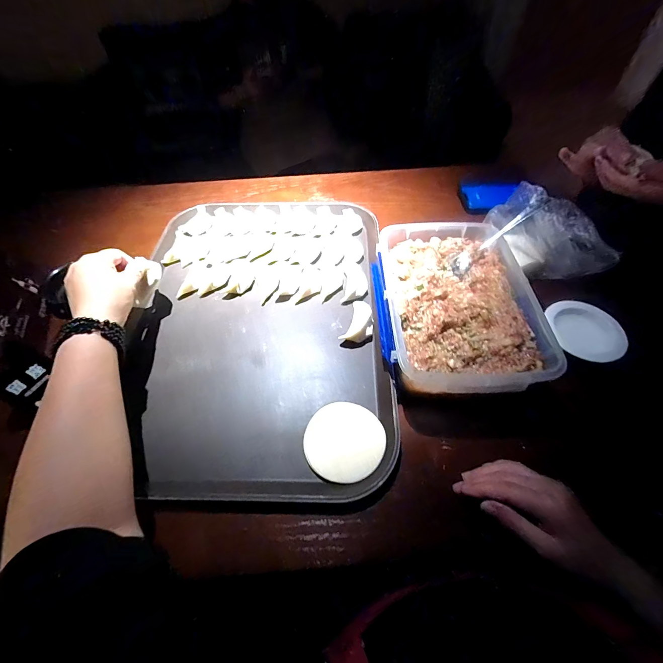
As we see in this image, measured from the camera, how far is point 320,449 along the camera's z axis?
34.8 centimetres

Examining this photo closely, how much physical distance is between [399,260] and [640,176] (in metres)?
0.335

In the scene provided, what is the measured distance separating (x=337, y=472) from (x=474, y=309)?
242 mm

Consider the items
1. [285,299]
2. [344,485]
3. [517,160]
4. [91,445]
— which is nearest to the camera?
[91,445]

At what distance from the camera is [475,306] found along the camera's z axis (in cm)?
37.0

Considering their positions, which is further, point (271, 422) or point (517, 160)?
point (517, 160)

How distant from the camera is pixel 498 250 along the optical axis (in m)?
0.428

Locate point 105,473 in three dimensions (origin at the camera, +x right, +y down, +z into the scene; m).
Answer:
(-0.187, 0.117, 0.259)

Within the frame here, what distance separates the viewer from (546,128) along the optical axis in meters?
0.495

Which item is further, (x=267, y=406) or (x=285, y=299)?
(x=285, y=299)

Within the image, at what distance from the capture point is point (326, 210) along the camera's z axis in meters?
0.575

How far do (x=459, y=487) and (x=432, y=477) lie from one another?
29mm

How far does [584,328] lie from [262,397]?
42.8cm

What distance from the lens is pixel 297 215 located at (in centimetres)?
57.7

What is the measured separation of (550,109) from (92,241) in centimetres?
79.5

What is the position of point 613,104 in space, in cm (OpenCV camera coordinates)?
(36.7, -29.5, 40.7)

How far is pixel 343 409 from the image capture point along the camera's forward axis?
37.7cm

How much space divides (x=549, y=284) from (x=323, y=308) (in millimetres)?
357

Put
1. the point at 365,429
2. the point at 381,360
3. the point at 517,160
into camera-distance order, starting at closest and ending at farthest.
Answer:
1. the point at 365,429
2. the point at 381,360
3. the point at 517,160

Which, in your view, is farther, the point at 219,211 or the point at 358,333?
the point at 219,211

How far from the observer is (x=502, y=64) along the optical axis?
0.514m

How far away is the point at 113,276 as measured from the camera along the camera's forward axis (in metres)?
0.349

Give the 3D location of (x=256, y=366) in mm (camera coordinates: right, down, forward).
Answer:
(-99, 47, 412)
